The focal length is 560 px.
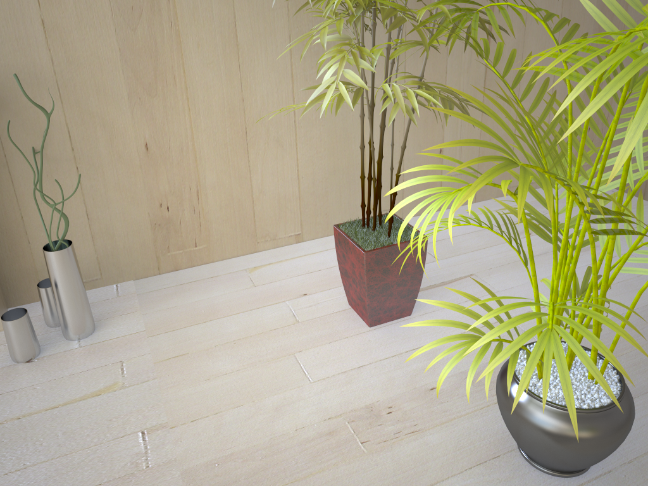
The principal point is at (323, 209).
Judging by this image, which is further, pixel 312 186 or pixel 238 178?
pixel 312 186

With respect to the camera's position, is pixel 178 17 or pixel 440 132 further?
pixel 440 132

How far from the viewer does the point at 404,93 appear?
2111 mm

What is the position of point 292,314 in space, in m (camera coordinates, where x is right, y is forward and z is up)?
(-0.10, 1.71, -0.32)

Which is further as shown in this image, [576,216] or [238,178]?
[238,178]

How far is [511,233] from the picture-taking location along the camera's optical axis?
2.15 meters

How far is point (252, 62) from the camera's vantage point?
6.03 ft

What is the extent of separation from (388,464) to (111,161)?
1213 millimetres

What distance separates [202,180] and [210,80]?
0.34 metres

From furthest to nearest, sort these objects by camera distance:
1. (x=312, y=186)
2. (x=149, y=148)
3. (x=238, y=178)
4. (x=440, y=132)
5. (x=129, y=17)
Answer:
1. (x=440, y=132)
2. (x=312, y=186)
3. (x=238, y=178)
4. (x=149, y=148)
5. (x=129, y=17)

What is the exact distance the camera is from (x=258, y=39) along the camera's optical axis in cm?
182

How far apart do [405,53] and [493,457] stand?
1.40 metres

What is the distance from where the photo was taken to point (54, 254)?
1.52m

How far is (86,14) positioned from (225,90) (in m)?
0.46

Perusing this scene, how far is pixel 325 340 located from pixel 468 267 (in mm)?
621

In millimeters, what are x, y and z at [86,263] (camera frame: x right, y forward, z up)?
(-785, 1850, -179)

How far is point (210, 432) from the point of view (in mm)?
1278

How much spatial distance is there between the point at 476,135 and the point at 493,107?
130mm

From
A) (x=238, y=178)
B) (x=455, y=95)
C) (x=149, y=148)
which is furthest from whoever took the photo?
(x=238, y=178)

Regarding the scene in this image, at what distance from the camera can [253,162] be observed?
1963mm

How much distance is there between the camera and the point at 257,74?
73.2 inches

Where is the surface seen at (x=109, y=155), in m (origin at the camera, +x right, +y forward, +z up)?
(-0.67, 1.76, 0.17)

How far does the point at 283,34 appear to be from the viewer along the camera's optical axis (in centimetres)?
185
